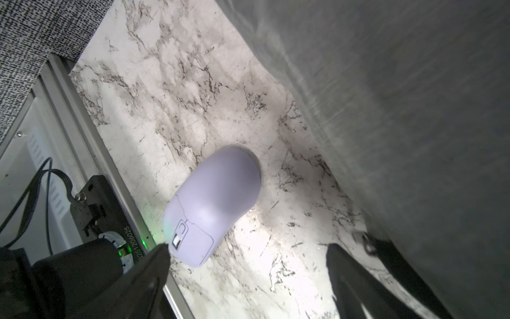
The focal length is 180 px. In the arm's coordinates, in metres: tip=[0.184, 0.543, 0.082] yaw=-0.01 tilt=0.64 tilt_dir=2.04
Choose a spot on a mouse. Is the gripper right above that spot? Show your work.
Mouse: pixel (216, 194)
Spot straight below the gripper: (275, 226)
Offset right in the image ≈ -0.040 m
Offset up in the image ≈ 0.028 m
Image right, in the arm's axes = (cos(yaw), sin(yaw)) = (cos(-0.01), sin(-0.01)) = (1.000, -0.010)
Image up, in the arm's axes = (-sin(yaw), cos(yaw)) = (0.010, 1.000)
Move = offset right × image right + offset up × image up = -0.040 × (1.000, -0.010) + 0.028 × (0.010, 1.000) = (-0.040, 0.028) m
Target = tip + move = (0.184, 0.543) + (-0.040, 0.028) = (0.144, 0.571) m
Distance to move = √((-0.040)² + 0.028²) = 0.049 m
Lined up (within 0.02 m)? 0.049 ≥ 0.02, so no
